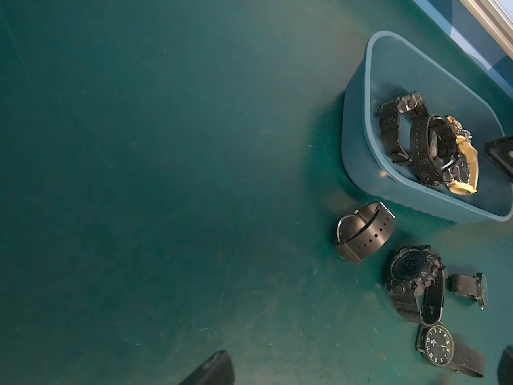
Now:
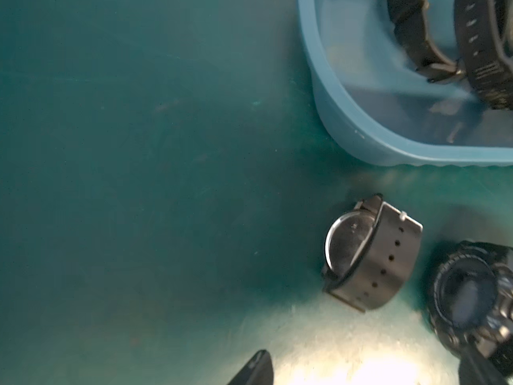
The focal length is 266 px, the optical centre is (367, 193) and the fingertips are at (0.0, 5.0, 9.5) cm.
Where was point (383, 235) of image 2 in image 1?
[379, 218]
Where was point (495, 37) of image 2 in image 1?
[427, 148]
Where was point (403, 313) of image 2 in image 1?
[371, 283]
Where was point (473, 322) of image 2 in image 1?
[414, 277]
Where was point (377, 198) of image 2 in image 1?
[368, 207]
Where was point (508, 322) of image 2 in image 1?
[431, 274]
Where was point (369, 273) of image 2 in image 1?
[367, 235]
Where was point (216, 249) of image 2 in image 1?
[276, 214]
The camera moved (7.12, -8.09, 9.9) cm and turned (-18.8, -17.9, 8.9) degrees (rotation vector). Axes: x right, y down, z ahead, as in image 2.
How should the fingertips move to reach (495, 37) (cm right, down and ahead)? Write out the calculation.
In image 1: (427, 148)
Lens distortion: small
With the camera's turn undone = (427, 148) rotated by (18.8, 17.9, -8.9) degrees = (522, 15)
Shift in x = 522 − 495 = 27 px
Pixels from centre = 522 − 367 = 155 px
Depth = (focal length × move right − pixels from centre × move ahead) ÷ shift = (266 × 7.12 − 155 × 9.9) ÷ 27 = (1893.92 − 1534.5) ÷ 27 = 359.42 ÷ 27 = 13.3 cm
Right of the camera ≈ 6.4 cm
Down from the camera ≈ -7.3 cm
From the fingertips = (right, down, depth) − fingertips = (6.4, -7.3, 13.3) − (0.0, 5.0, 9.5) = (6.4, -12.3, 3.8) cm
Between the fingers? no
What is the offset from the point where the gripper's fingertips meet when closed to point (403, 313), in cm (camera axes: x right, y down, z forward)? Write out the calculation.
In image 1: (371, 283)
Lens distortion: small
With the camera's turn undone = (371, 283) rotated by (18.8, 17.9, -8.9) degrees = (463, 186)
Shift in y = 186 − 313 = -127 px
Pixels from centre = 186 − 193 = -7 px
Depth = (focal length × move down − pixels from centre × move ahead) ÷ shift = (266 × (-8.09) − (-7) × 9.9) ÷ (-127) = (-2151.94 − (-69.3)) ÷ (-127) = -2082.64 ÷ (-127) = 16.4 cm
Right of the camera ≈ 2.2 cm
Down from the camera ≈ 6.9 cm
From the fingertips = (right, down, depth) − fingertips = (2.2, 6.9, 16.4) − (0.0, 5.0, 9.5) = (2.2, 1.9, 6.9) cm
Between the fingers? no
